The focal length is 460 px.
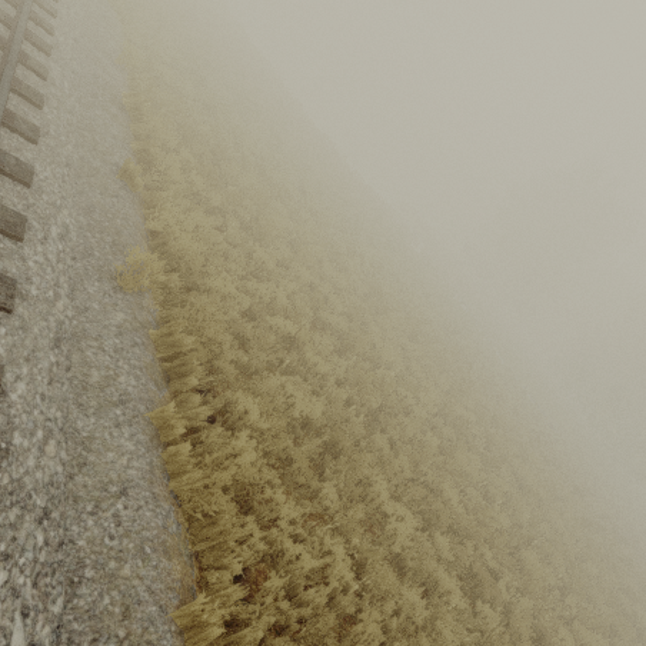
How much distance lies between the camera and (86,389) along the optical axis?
452 cm

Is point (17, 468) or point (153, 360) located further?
point (153, 360)

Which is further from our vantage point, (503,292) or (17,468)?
(503,292)

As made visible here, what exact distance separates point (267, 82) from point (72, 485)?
103 ft

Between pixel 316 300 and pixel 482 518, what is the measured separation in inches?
260

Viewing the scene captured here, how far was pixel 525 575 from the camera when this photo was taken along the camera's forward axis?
9.29 meters

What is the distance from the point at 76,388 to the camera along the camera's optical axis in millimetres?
4453

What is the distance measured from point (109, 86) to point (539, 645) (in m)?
14.2

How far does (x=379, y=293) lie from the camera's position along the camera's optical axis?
16064 mm

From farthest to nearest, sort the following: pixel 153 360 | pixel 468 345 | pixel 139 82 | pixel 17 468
pixel 468 345, pixel 139 82, pixel 153 360, pixel 17 468

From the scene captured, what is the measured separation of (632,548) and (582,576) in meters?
10.1

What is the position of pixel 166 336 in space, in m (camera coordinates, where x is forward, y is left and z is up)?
(5.87, 1.89, -0.20)

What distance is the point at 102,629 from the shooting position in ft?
10.2

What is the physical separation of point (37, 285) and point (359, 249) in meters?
15.1

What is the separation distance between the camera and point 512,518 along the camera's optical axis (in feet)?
36.5

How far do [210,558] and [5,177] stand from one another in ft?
15.5

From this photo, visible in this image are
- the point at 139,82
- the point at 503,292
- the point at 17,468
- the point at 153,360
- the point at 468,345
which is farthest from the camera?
the point at 503,292

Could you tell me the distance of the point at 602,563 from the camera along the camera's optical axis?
1339cm
